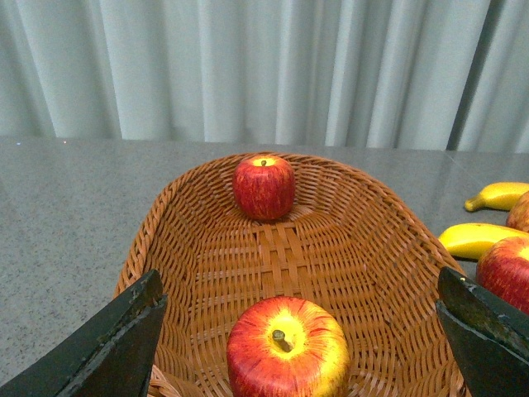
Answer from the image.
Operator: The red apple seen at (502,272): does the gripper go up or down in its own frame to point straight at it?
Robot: down
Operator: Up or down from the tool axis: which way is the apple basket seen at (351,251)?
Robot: down
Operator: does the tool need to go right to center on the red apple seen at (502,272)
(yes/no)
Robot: yes
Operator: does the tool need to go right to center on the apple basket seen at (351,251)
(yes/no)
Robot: yes
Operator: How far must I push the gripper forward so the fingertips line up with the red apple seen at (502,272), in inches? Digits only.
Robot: 4.7
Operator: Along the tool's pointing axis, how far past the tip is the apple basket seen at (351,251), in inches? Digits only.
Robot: 7.4
